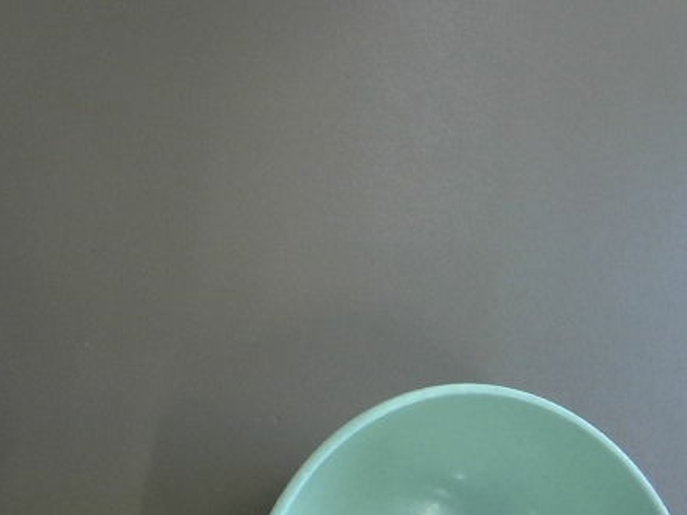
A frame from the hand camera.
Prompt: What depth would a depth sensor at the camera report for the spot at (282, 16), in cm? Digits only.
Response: 29.5

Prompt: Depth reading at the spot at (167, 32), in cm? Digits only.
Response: 27.8

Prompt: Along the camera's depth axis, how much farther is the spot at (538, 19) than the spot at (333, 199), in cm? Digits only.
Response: 5.5

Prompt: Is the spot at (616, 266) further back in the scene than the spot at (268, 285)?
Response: yes

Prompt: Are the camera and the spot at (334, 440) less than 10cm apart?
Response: no

